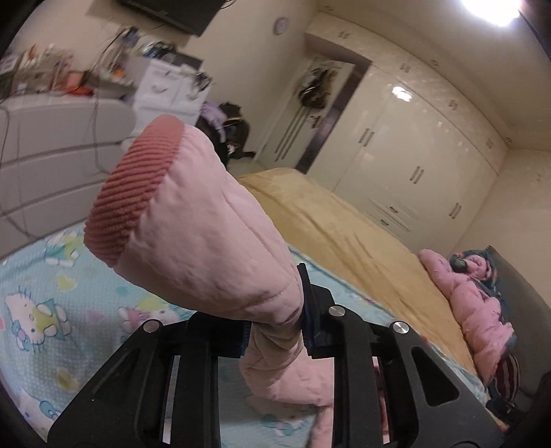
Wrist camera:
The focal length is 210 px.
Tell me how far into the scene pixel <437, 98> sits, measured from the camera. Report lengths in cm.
around 180.4 cm

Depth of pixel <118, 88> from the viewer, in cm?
around 65.6 cm

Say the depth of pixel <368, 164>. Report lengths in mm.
around 2410 mm

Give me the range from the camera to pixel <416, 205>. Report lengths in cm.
around 233.8 cm

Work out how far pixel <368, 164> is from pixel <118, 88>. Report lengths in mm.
around 2591 mm

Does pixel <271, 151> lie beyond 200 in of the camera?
no

